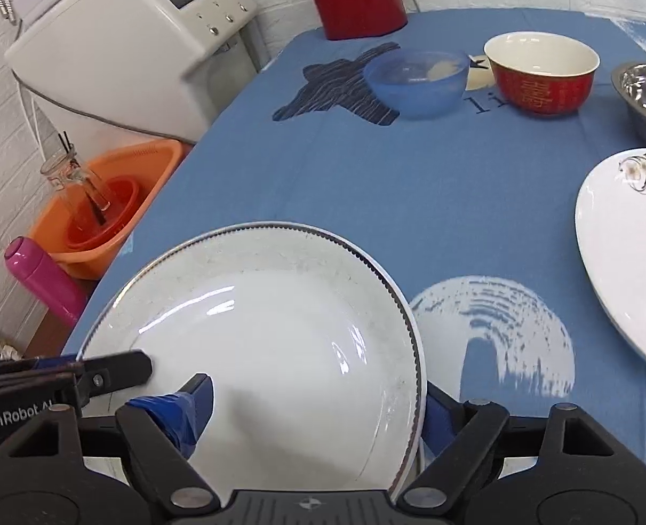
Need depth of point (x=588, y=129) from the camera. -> 27.6 centimeters
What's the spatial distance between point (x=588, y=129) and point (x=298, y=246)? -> 28.5 centimeters
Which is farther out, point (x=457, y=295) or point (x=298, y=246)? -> point (x=457, y=295)
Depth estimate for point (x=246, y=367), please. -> 16.2 centimeters
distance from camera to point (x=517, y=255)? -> 22.4 centimeters
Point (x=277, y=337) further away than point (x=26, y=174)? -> no
